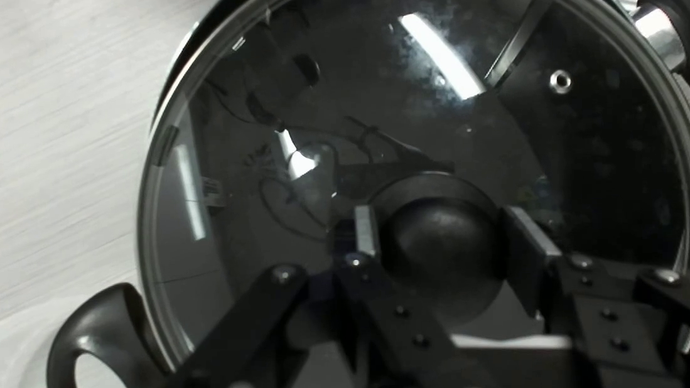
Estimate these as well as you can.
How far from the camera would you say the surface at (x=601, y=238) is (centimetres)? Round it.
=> 20
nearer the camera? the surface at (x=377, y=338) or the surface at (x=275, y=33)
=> surface at (x=377, y=338)
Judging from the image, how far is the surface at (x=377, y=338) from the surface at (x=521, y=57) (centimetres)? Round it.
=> 15
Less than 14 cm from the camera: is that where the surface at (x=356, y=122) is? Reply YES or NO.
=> NO
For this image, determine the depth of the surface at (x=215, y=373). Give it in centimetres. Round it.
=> 9
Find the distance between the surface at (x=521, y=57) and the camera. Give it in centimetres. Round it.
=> 19
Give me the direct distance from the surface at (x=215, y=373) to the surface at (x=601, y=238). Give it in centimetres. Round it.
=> 18
